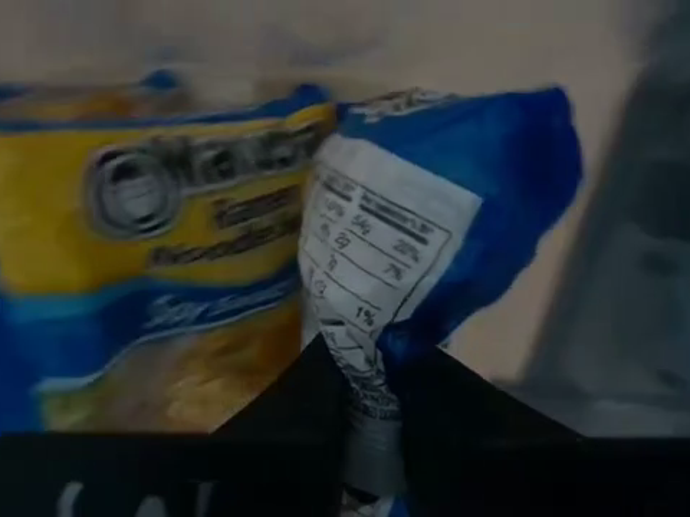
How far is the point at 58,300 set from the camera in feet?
0.324

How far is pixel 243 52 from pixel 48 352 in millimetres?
132

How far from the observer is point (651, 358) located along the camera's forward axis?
0.847ft

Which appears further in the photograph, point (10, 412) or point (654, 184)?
point (654, 184)

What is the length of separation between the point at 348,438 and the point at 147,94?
15.6 cm

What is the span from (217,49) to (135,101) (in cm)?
3.8

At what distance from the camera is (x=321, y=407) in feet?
0.212

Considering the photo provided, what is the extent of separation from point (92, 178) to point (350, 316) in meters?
0.061

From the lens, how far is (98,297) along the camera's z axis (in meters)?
0.103

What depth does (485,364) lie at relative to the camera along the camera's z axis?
245 mm

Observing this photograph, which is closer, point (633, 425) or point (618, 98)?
point (618, 98)

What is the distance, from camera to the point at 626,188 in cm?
22.1

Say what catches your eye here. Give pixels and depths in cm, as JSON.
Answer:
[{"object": "blue-and-yellow Maruchan packet", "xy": [439, 188], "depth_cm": 7.5}]

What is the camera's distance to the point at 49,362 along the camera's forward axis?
0.104m

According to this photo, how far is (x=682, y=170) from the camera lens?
0.725 ft

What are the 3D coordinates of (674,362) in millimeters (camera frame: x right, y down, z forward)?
(182, 58, 261)

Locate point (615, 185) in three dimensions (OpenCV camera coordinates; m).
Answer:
(0.126, -0.034, 0.220)

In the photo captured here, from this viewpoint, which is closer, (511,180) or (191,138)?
(511,180)
